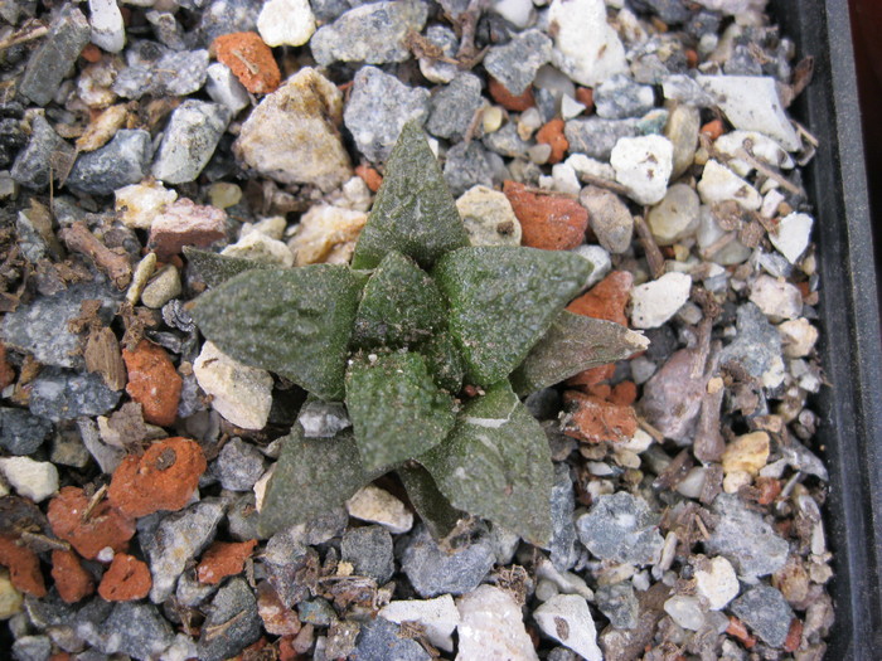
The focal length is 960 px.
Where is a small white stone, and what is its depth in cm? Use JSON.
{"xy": [752, 106], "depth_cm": 10.2}
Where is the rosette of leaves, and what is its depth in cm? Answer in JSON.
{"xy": [415, 358], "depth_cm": 8.1}
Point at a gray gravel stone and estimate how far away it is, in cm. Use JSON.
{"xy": [178, 542], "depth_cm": 8.7}
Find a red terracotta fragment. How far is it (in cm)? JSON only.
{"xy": [158, 477], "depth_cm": 8.6}
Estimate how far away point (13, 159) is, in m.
0.09
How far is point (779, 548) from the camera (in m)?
0.09
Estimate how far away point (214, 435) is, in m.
0.09
